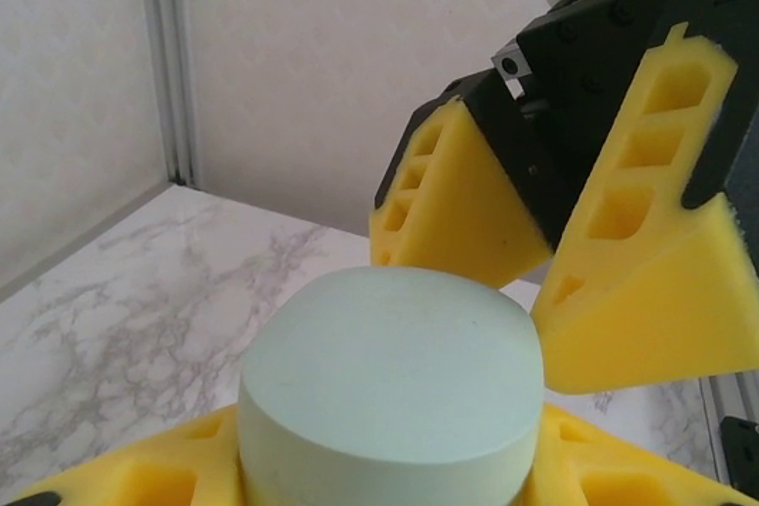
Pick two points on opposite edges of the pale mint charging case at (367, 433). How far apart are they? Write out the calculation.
Real size ≈ 3.4 cm
Edges: (239, 433), (536, 433)
Apparent size = 536 - 239 = 297 px
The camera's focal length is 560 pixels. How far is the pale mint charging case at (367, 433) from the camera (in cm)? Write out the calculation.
Distance from the camera = focal length * real size / apparent size = 560 * 3.4 / 297 = 6.4 cm
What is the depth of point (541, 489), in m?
0.061
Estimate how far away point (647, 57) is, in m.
0.102
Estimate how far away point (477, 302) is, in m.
0.081
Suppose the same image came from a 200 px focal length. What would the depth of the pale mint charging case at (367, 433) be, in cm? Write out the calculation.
Distance from the camera = focal length * real size / apparent size = 200 * 3.4 / 297 = 2.3 cm
